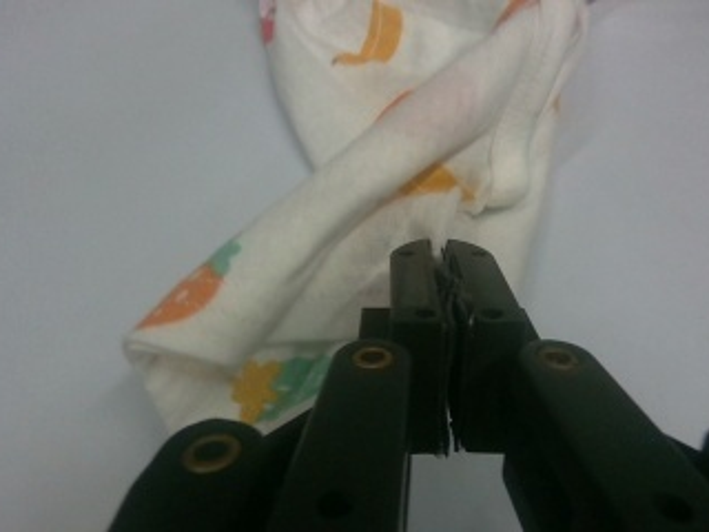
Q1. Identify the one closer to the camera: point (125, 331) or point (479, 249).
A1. point (479, 249)

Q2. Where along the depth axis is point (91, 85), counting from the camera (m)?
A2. ~0.187 m

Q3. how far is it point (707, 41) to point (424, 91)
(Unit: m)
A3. ~0.130 m

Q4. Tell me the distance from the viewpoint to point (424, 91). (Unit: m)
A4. ~0.117 m

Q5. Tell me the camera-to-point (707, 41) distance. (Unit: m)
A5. ~0.167 m

